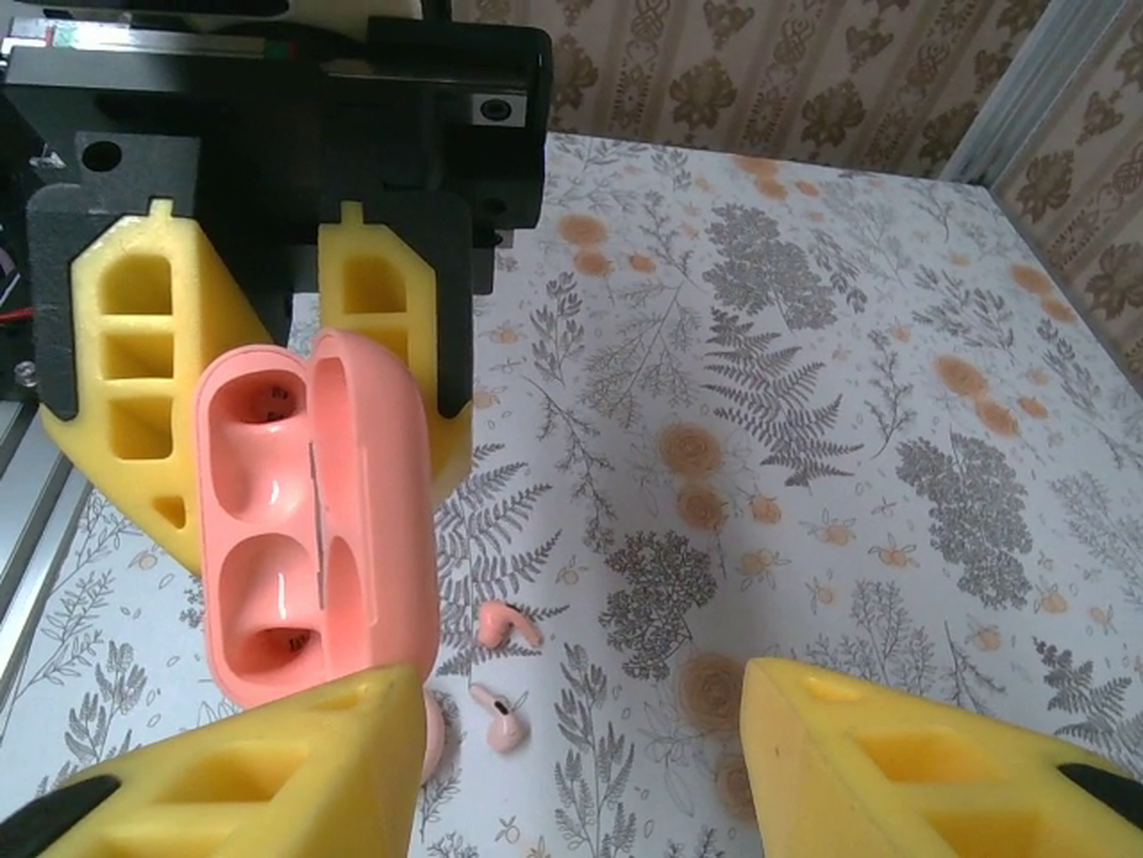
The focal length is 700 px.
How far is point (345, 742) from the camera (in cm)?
6.9
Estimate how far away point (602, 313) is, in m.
0.490
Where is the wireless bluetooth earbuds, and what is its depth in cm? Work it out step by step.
Position in the image: (509, 626)
Edges: (479, 625), (536, 625)
Size in pixels = 536 - 479 = 57 px
True size ≈ 2.7 cm
Distance from the camera = focal length · true size / size in pixels = 700 · 2.7 / 57 = 33.2 cm
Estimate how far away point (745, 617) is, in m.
0.363
